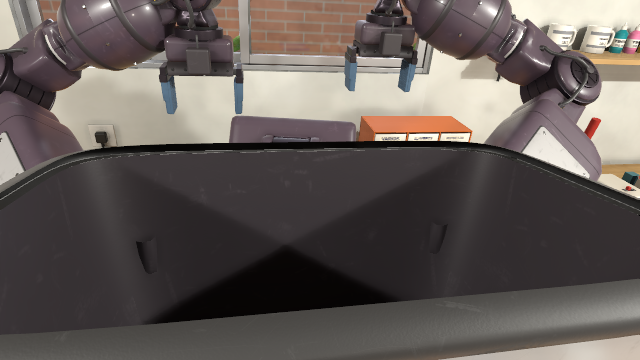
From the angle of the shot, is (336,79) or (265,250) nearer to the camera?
(265,250)

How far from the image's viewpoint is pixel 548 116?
559 mm

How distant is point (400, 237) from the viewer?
1.133 feet

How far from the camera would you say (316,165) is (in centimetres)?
30.9

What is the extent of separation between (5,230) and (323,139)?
28.3 cm

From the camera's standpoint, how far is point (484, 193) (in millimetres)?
319

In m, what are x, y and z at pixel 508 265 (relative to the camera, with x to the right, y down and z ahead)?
(0.146, 0.066, 0.292)

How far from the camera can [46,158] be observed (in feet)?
1.51

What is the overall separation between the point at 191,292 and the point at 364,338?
0.26 m

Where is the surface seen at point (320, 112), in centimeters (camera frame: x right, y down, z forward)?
(0.2, -26.4, 147.7)

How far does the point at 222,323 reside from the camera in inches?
4.08

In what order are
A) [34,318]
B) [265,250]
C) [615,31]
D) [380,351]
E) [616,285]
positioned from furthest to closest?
[615,31] > [265,250] > [34,318] > [616,285] > [380,351]

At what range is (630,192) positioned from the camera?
1.34 metres

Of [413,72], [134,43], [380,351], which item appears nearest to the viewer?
[380,351]

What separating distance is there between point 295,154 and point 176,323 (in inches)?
8.24

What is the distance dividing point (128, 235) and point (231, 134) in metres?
0.16

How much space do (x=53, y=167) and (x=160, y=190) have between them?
0.07 meters

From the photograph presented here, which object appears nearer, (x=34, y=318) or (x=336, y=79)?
(x=34, y=318)

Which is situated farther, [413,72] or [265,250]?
[413,72]

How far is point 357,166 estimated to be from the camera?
31.5cm

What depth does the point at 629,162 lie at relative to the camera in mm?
1873

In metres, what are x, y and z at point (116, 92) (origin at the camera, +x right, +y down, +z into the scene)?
(-0.708, -0.304, 1.316)

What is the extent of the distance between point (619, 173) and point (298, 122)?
1.94 meters
